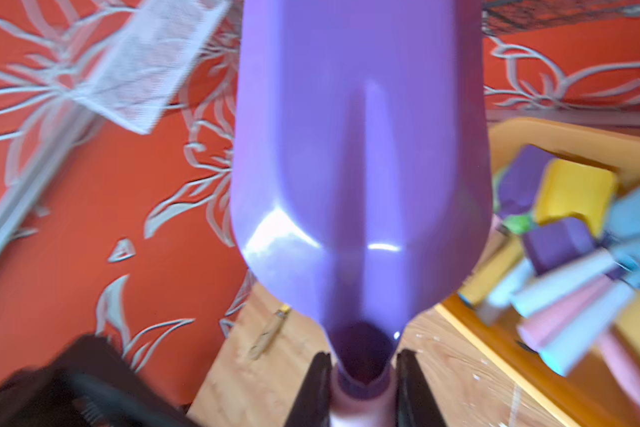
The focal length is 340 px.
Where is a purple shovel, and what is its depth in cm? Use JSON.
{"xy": [363, 176], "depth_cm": 6.9}
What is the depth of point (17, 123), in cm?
51.2
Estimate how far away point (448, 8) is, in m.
0.076
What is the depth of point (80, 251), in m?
0.582
